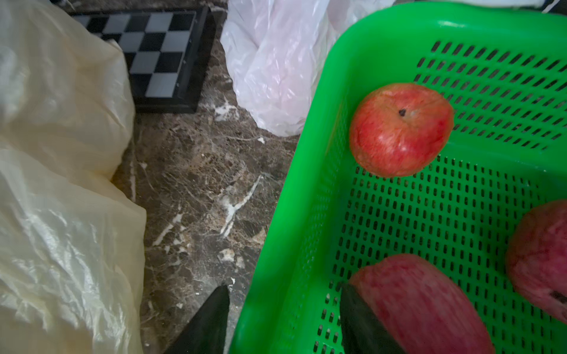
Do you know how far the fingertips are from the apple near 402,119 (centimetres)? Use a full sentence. The apple near 402,119 lies roughly 13.7 cm from the fingertips.
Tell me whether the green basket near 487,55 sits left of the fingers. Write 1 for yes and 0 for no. 0
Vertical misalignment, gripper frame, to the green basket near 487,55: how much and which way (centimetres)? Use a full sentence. In the gripper frame, the green basket near 487,55's up/down displacement from the approach line is 10.0 cm up.
